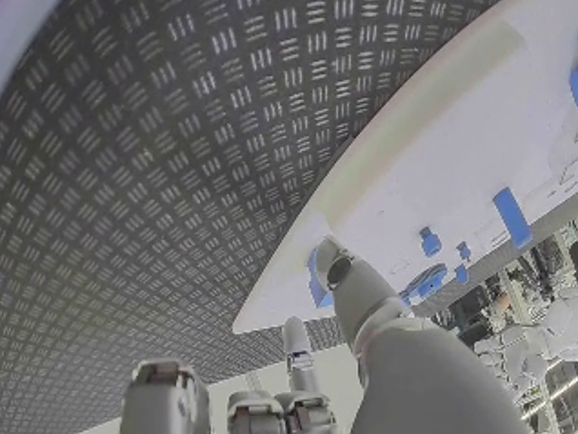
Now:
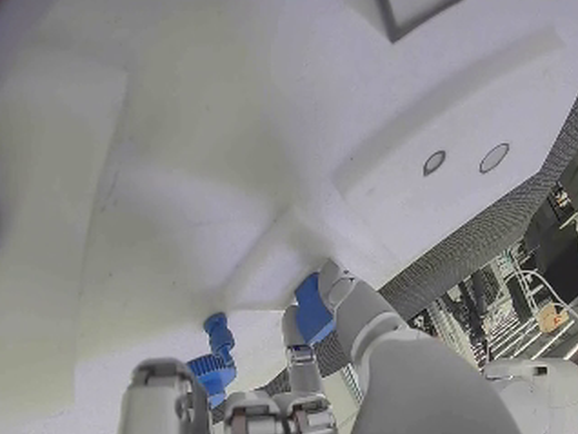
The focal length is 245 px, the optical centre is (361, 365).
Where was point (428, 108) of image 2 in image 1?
[554, 179]
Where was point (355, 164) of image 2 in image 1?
[531, 195]
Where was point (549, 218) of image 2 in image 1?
out of view
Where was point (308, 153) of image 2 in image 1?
[524, 193]
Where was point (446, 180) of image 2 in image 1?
[552, 197]
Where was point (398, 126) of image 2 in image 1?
[545, 185]
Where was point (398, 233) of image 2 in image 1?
[529, 216]
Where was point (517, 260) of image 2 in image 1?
out of view
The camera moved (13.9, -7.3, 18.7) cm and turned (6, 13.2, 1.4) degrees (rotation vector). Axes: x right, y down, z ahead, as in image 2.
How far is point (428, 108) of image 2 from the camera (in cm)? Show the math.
Match in image 1: (554, 179)
Lens distortion: too large to triangulate
Depth: about 7.1 cm
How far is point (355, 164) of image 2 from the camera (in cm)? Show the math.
Match in image 1: (531, 195)
Lens distortion: too large to triangulate
Depth: about 8.4 cm
